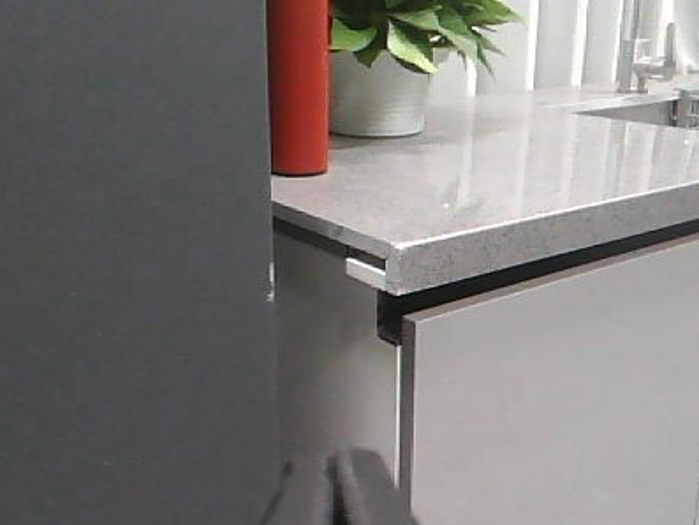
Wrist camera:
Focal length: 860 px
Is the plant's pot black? No, it's white or light grey.
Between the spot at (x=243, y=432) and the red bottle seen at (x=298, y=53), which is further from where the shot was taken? The red bottle seen at (x=298, y=53)
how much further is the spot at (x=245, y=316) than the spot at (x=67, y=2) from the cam 11.8 cm
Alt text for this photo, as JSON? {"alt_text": "A grey kitchen counter with a red cylinder, a potted leafy plant and a sink, partly hidden by a dark panel on the left."}
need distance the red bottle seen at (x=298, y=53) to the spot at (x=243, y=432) 48.0 cm
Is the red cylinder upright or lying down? It is standing upright.
